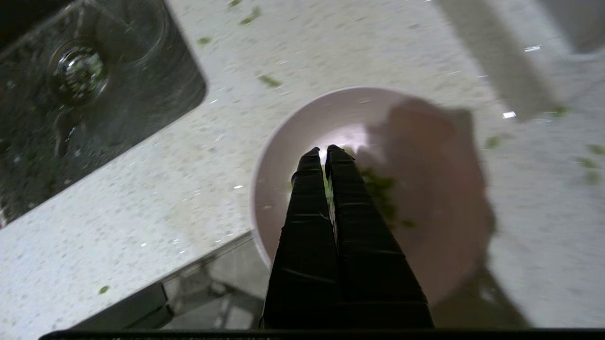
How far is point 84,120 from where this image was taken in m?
0.24

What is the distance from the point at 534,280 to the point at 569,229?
35 mm

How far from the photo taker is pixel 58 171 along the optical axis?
0.781 feet

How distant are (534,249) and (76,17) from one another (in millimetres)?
371

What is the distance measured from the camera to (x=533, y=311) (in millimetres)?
173

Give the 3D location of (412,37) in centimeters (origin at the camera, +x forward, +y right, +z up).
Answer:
(19.1, 6.9, 8.6)

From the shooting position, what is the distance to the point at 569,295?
170 millimetres

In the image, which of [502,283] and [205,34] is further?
[205,34]

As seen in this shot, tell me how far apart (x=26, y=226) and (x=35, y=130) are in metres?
0.08

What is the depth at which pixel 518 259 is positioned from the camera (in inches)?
6.91

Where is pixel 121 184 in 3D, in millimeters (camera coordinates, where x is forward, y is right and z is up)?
(224, -136, -9)

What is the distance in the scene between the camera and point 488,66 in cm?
18.1

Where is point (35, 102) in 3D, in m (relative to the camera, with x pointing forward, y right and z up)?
(0.252, -0.227, 0.059)

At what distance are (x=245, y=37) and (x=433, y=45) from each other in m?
0.13

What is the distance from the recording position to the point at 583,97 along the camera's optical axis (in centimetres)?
17.4

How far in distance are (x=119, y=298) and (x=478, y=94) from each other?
0.923 ft

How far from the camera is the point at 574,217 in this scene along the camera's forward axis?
172 millimetres

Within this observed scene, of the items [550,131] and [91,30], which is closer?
[550,131]

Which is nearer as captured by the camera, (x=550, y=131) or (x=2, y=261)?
(x=550, y=131)

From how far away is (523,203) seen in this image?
17.6 cm

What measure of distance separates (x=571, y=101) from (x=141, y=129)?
0.926ft
